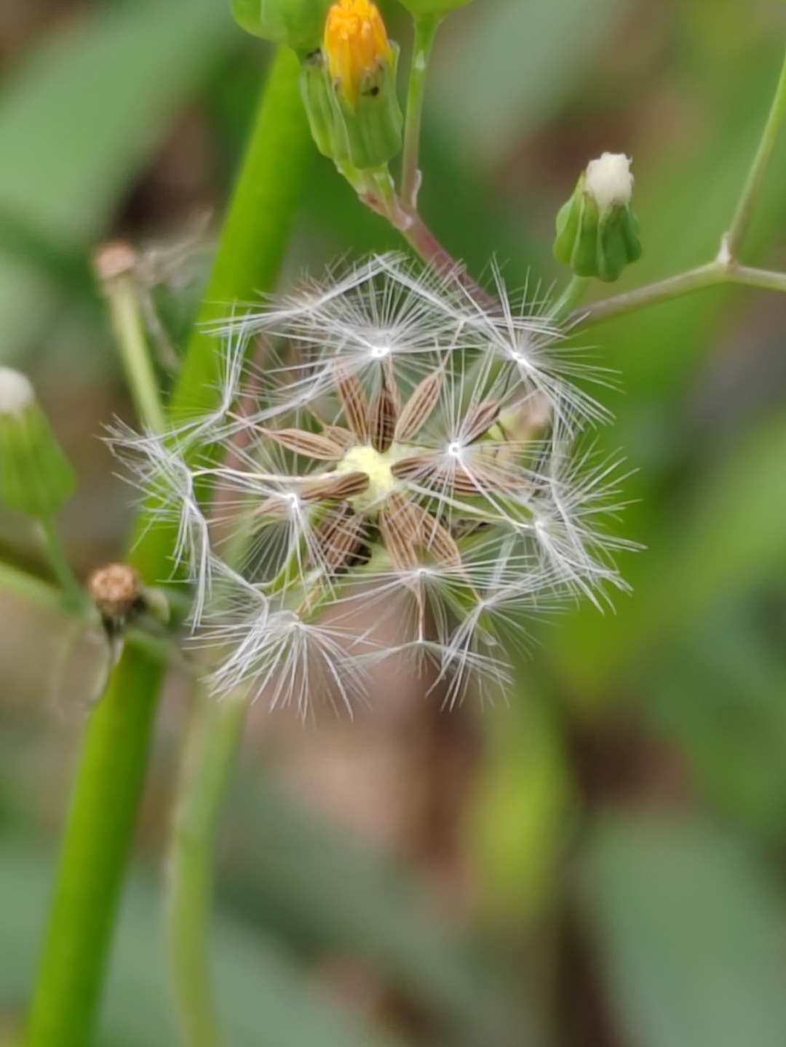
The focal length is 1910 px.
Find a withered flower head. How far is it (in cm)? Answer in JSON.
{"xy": [381, 486], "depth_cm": 5.4}
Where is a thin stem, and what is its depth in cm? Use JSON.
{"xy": [416, 106], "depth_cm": 5.3}
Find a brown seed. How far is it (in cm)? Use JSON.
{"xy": [307, 444], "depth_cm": 5.5}
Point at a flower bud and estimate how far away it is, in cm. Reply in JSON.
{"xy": [600, 222], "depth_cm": 5.3}
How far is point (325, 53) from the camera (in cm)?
5.2
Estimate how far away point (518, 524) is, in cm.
5.3
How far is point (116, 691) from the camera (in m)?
0.060
